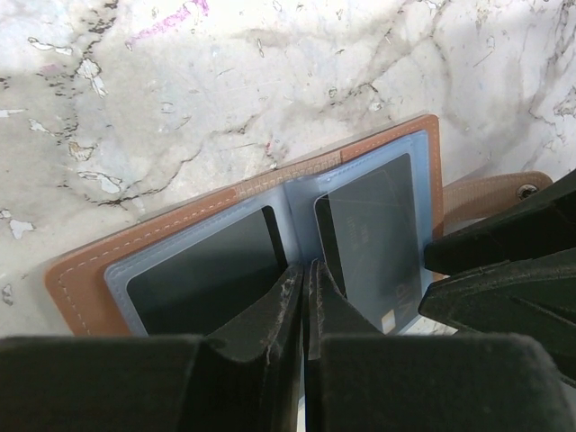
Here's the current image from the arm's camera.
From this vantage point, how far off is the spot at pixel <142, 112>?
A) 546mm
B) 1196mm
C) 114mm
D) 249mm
C) 114mm

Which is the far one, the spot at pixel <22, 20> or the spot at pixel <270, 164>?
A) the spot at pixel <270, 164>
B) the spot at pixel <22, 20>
A) the spot at pixel <270, 164>

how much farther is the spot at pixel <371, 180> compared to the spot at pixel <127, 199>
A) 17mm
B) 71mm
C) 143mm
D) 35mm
D) 35mm

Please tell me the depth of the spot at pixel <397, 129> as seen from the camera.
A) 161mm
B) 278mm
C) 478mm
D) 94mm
A) 161mm

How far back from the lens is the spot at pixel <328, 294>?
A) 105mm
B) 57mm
A) 105mm

